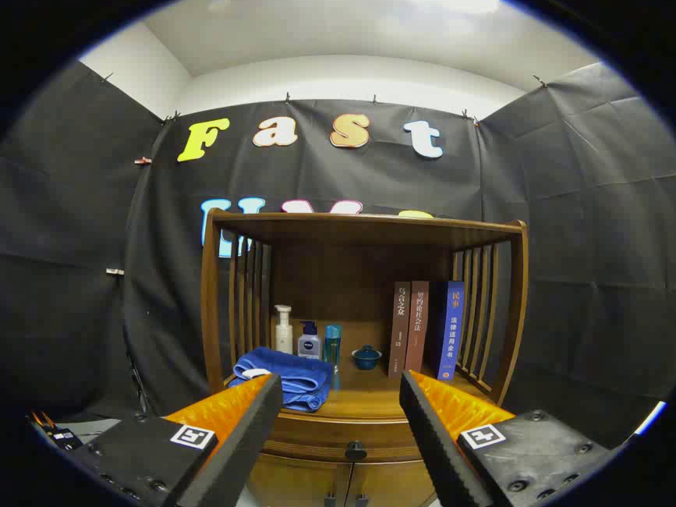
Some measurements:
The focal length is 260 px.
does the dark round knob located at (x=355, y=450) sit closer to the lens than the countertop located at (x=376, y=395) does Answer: yes
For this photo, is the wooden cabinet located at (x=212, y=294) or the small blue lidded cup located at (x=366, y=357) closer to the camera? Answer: the wooden cabinet
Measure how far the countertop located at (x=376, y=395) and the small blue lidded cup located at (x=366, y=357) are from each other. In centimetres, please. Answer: ~14.2 cm
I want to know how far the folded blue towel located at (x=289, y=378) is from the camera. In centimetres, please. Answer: ~40.3 cm
